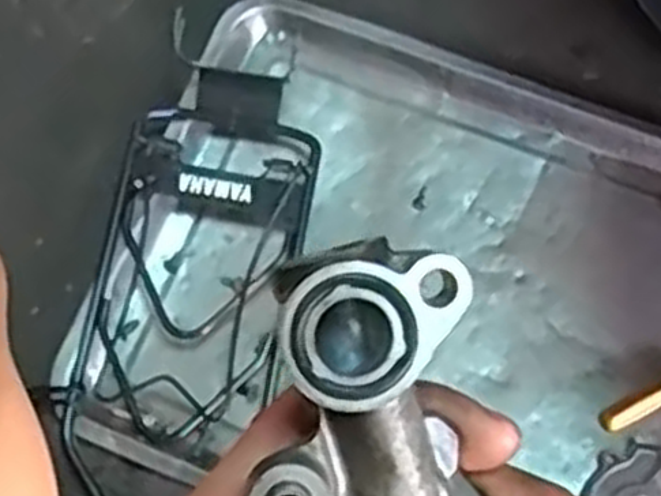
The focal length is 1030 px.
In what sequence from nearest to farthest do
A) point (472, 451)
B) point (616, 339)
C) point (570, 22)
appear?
point (472, 451) < point (616, 339) < point (570, 22)

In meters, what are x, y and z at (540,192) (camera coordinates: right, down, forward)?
(0.148, -0.039, 0.722)

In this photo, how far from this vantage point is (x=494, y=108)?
2.432 ft

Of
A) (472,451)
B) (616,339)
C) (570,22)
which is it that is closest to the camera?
(472,451)

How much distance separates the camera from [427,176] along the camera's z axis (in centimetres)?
73.2

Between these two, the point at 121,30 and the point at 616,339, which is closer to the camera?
the point at 616,339

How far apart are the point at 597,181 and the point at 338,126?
0.618ft

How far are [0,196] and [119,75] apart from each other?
0.12 m

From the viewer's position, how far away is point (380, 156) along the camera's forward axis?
0.74 m

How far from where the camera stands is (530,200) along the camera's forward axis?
0.72 m

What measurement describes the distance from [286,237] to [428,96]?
151 millimetres

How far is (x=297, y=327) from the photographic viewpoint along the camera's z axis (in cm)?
18.3

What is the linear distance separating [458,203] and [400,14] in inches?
6.42

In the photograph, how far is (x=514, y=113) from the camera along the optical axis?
29.08 inches

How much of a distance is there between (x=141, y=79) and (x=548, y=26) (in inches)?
11.96

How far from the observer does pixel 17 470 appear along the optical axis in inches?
13.14

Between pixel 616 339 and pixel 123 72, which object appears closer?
pixel 616 339

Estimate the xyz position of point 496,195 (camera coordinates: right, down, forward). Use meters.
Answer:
(0.118, -0.037, 0.724)

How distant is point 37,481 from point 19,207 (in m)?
0.44

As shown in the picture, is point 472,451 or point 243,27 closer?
point 472,451

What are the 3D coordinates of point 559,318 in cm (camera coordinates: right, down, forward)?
(15.7, 4.8, 69.8)

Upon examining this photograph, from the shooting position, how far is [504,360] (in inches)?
27.00

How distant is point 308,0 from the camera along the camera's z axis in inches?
30.62
